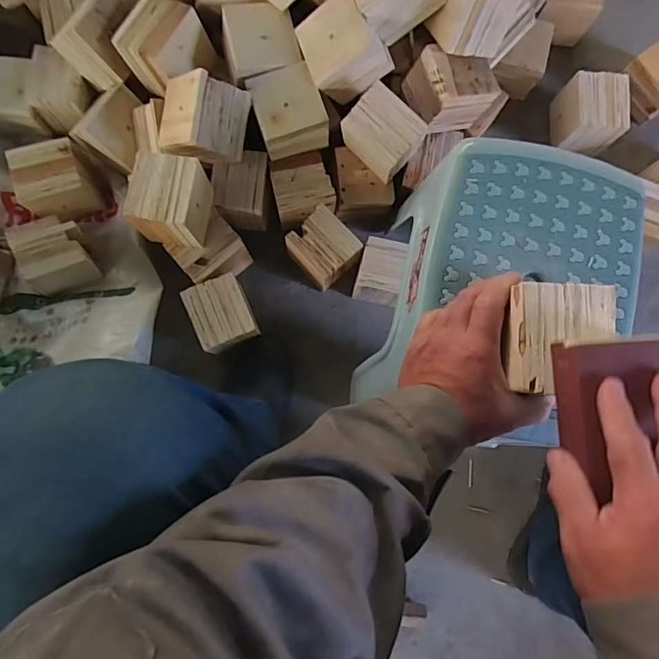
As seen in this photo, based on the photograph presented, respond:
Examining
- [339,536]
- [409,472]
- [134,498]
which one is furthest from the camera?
[409,472]

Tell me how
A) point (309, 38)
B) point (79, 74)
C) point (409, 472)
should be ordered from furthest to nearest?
1. point (79, 74)
2. point (309, 38)
3. point (409, 472)

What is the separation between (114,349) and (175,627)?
20.95 inches

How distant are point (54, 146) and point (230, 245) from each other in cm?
32.8

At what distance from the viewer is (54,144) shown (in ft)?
2.417

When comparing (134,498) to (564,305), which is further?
(564,305)

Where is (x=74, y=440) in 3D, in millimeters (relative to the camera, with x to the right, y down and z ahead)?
(-127, 55, 235)

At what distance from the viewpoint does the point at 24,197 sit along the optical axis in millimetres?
747

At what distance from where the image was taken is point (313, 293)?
0.780m

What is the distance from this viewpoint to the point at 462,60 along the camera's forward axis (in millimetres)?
651

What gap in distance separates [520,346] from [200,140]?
1.590 feet

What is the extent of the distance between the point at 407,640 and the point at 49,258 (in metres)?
0.785

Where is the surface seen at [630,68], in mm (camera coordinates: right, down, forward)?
(505, -438, 790)

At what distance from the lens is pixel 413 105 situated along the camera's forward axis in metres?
0.709

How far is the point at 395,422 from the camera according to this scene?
367 mm

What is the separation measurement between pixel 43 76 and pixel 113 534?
2.738ft

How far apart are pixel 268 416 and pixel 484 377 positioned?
0.338 metres

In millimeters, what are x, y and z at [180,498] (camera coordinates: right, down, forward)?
(-85, 96, 267)

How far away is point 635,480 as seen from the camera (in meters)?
0.297

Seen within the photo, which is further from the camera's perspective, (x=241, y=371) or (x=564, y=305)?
(x=241, y=371)

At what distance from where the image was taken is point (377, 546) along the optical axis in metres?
0.302

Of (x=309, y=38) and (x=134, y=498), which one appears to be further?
(x=309, y=38)

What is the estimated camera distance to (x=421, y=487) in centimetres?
34.8
